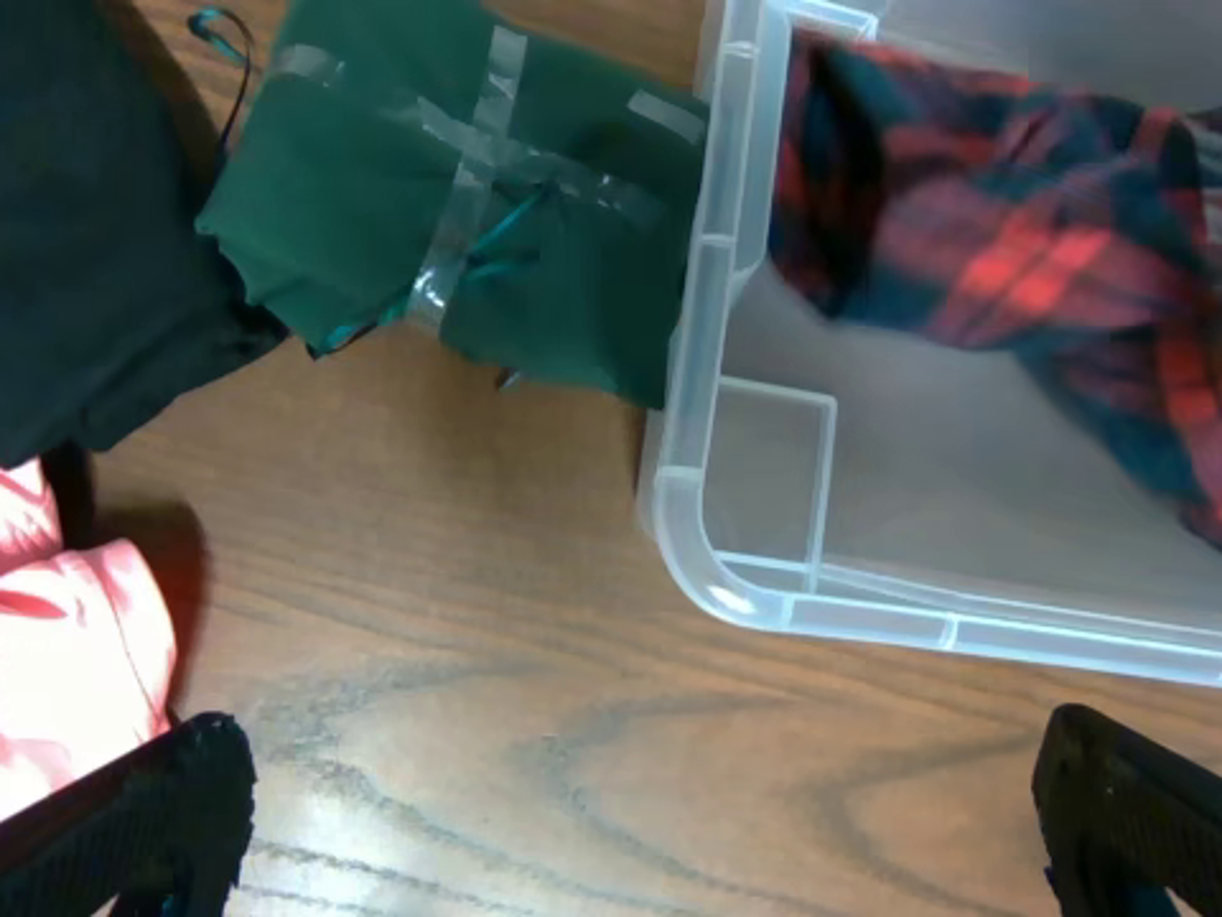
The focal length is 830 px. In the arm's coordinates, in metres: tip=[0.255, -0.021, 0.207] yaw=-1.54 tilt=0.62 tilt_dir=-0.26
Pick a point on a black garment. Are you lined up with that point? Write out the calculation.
Black garment: at (24, 309)
Where the gripper would land, going straight down: (508, 625)
Gap right in the image ≈ -0.150 m
Gap up in the image ≈ 0.096 m
Image right, in the arm's axes = (cos(yaw), sin(yaw)) = (cos(-1.54), sin(-1.54)) = (0.031, -1.000)
Image up, in the arm's axes = (-sin(yaw), cos(yaw)) = (1.000, 0.031)
Move = gap right × image right + gap up × image up = -0.150 × (0.031, -1.000) + 0.096 × (1.000, 0.031) = (0.091, 0.153) m
New position = tip + move = (0.255, -0.021) + (0.091, 0.153) = (0.346, 0.132) m
Distance to move = √(0.091² + 0.153²) = 0.178 m
Lined up (within 0.02 m)? 0.178 ≥ 0.02, so no
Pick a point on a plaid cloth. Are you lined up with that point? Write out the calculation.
Plaid cloth: at (1037, 220)
Where the gripper would land, going straight down: (508, 625)
Gap right in the image ≈ 0.173 m
Gap up in the image ≈ 0.144 m
Image right, in the arm's axes = (cos(yaw), sin(yaw)) = (cos(-1.54), sin(-1.54)) = (0.031, -1.000)
Image up, in the arm's axes = (-sin(yaw), cos(yaw)) = (1.000, 0.031)
Move = gap right × image right + gap up × image up = 0.173 × (0.031, -1.000) + 0.144 × (1.000, 0.031) = (0.149, -0.169) m
New position = tip + move = (0.255, -0.021) + (0.149, -0.169) = (0.404, -0.190) m
Distance to move = √(0.149² + (-0.169)²) = 0.225 m
Lined up (within 0.02 m)? 0.225 ≥ 0.02, so no
